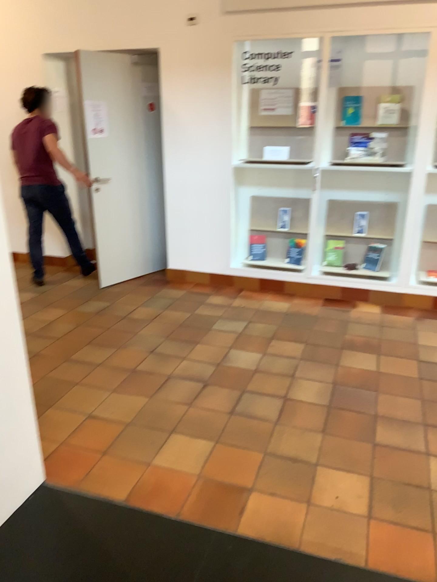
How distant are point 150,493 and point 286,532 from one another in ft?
1.97

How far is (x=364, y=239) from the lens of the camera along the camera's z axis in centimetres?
447

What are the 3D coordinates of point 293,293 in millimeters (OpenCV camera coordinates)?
(681, 78, 4328)

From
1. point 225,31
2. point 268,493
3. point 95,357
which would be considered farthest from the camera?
point 225,31

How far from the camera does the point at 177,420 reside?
259 cm

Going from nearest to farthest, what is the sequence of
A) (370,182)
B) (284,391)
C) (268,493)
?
(268,493), (284,391), (370,182)

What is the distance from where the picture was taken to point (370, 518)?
197 cm

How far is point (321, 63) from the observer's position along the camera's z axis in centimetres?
382

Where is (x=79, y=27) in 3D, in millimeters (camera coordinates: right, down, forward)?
(-1224, -2286, 4289)

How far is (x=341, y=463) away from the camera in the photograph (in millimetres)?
2277

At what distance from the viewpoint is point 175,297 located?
4.27m

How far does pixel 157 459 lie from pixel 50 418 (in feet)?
2.24

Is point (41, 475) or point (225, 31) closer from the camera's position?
point (41, 475)

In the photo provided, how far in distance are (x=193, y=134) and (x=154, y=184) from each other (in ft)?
2.36

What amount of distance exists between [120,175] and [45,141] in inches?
28.5

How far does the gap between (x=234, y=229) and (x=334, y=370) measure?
6.97 ft

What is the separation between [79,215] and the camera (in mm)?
4773

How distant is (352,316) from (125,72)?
288 cm

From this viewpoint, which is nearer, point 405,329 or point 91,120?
point 405,329

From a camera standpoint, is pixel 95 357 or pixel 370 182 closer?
pixel 95 357

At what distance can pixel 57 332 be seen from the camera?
11.9 ft

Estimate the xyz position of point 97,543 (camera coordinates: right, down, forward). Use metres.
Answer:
(-0.46, 0.99, 1.85)

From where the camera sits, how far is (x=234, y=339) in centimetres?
353
